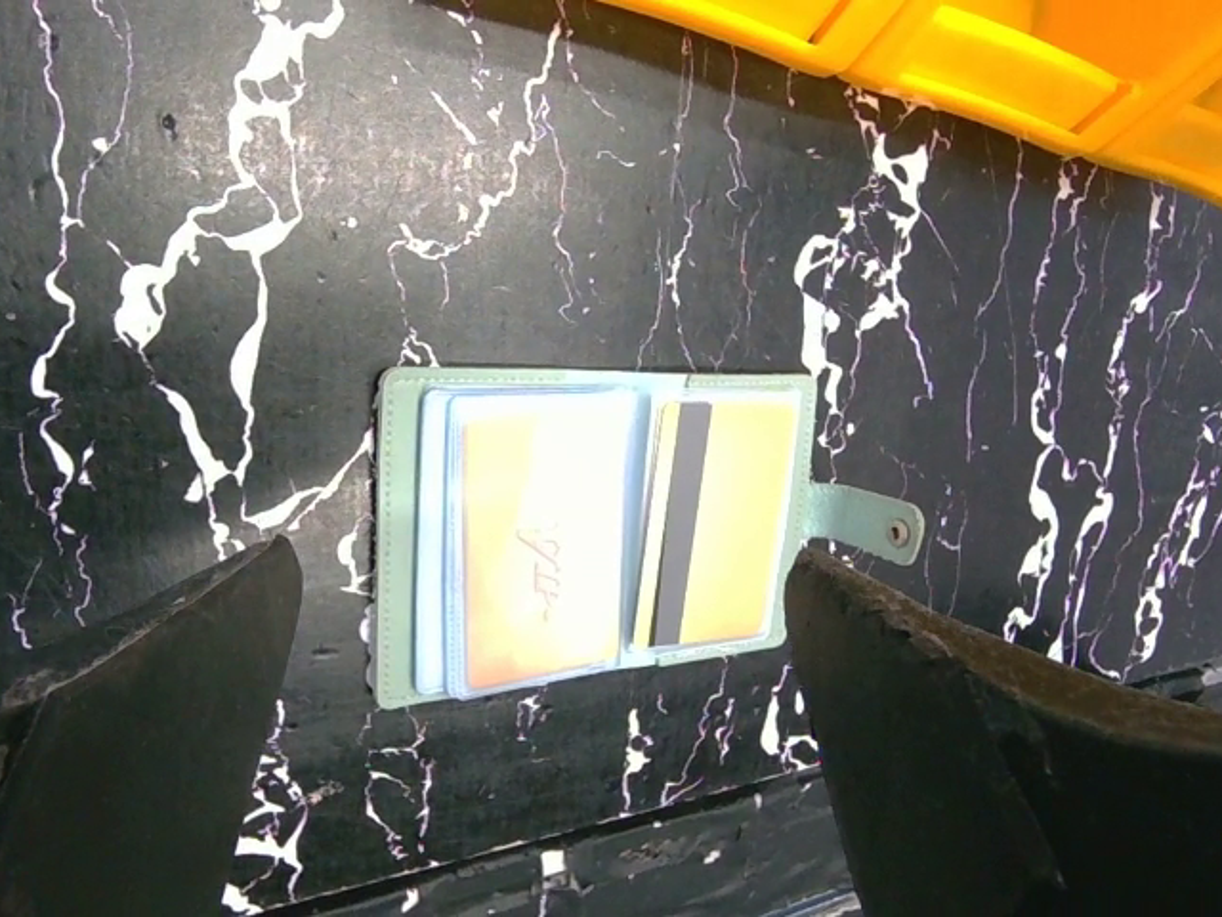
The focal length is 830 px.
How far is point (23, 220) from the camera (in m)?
0.191
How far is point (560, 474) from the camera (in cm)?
25.7
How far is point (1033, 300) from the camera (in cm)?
34.4
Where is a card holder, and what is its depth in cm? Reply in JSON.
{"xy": [606, 507], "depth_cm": 26.7}
